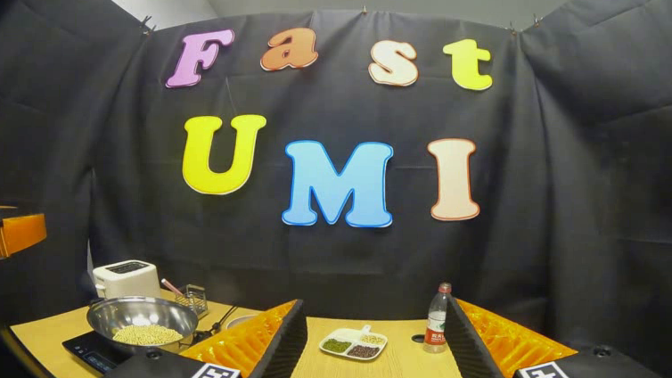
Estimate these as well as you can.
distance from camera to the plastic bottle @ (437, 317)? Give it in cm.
59.2 cm

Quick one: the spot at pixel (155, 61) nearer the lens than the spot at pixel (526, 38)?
no

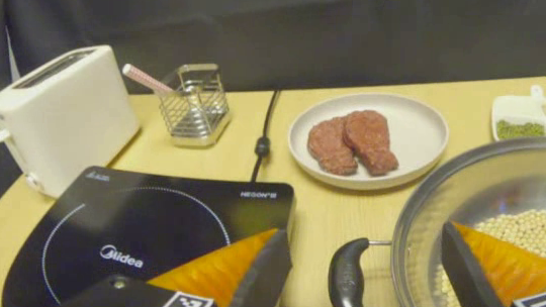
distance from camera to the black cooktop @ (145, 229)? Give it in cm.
29.1 cm

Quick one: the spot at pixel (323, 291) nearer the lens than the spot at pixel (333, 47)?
yes

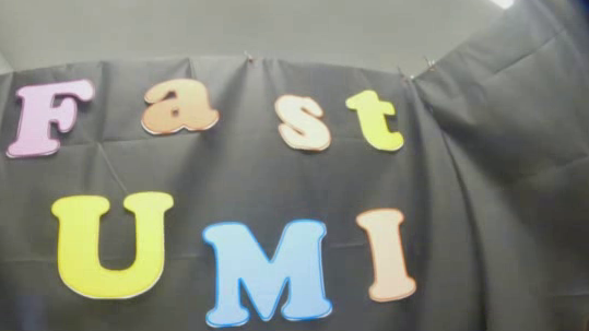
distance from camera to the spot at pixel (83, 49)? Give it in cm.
240.0 cm

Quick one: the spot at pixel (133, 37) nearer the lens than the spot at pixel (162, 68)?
no

